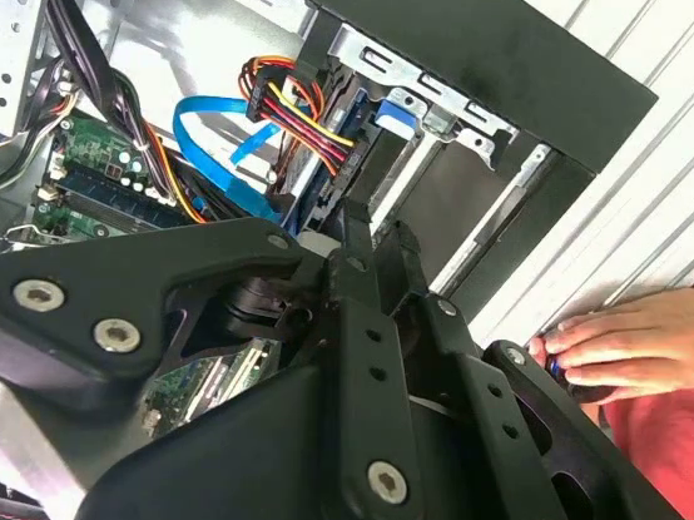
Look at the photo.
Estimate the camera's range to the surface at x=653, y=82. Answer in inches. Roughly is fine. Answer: 14 in.
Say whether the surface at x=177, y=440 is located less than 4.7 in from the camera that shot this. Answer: Yes.
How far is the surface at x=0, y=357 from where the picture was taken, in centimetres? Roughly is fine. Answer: 6 cm.
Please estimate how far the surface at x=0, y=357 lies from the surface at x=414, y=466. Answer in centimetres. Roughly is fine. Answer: 6 cm.
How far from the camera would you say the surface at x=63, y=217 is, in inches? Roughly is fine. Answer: 15 in.
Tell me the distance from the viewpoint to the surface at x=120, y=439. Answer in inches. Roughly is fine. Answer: 3 in.
